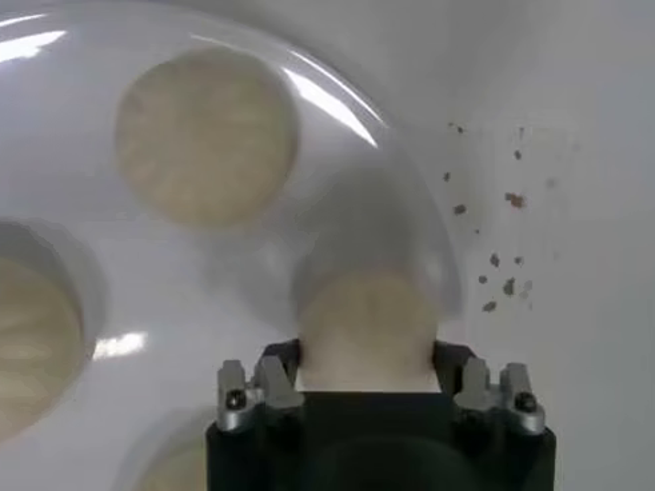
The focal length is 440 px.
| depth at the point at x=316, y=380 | 226 millimeters |
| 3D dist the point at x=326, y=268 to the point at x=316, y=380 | 59 millimeters |
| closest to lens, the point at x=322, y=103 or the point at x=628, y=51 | the point at x=322, y=103 |
